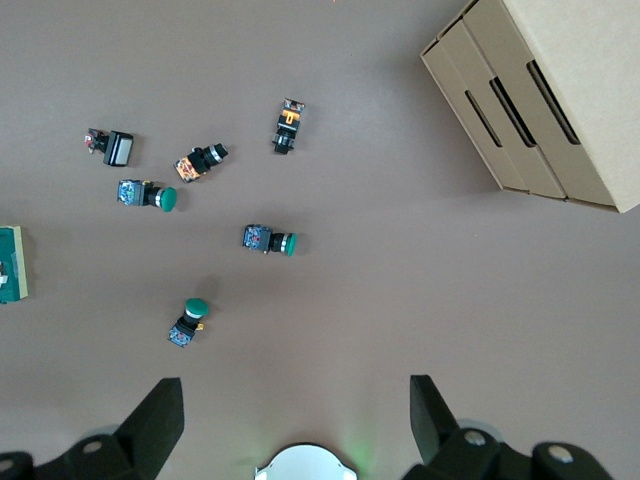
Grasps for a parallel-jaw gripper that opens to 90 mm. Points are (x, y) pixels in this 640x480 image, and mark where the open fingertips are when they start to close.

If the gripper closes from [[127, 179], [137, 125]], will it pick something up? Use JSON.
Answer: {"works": false, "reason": "slips"}

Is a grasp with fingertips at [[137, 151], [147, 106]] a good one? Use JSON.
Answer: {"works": false, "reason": "misses"}

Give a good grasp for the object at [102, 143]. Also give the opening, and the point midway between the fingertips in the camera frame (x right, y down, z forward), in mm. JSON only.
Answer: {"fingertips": [[110, 168], [119, 125]], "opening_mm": 67, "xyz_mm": [-314, -143, 581]}

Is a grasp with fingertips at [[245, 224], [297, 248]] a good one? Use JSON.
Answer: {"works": true}

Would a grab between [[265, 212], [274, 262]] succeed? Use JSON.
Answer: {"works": true}

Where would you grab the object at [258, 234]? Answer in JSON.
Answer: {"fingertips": [[266, 257], [275, 221]]}

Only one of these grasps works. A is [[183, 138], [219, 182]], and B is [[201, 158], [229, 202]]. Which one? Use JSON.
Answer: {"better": "A", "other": "finger_hits_object"}

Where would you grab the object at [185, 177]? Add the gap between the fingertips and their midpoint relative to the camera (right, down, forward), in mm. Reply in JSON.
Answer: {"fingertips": [[191, 143], [214, 175]], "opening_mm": 59, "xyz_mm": [-181, -124, 586]}

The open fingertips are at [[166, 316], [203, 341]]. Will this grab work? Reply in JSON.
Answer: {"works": true}

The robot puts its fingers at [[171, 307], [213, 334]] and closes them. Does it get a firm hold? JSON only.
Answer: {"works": true}

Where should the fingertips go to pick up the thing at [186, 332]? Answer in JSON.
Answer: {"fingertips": [[167, 310], [215, 333]]}

